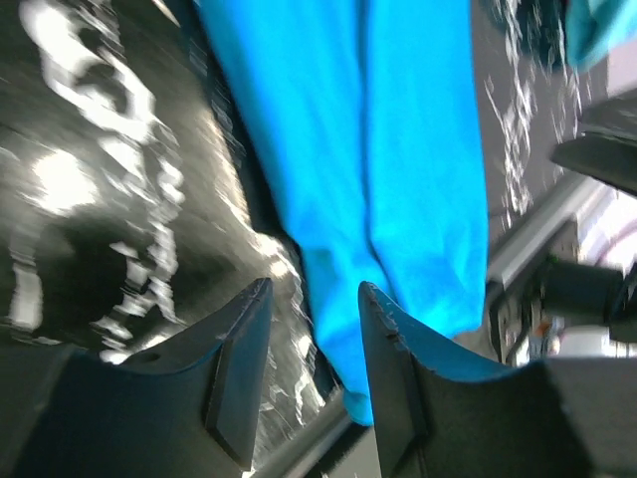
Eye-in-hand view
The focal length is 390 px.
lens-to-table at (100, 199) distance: 5 inches
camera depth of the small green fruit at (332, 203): not in frame
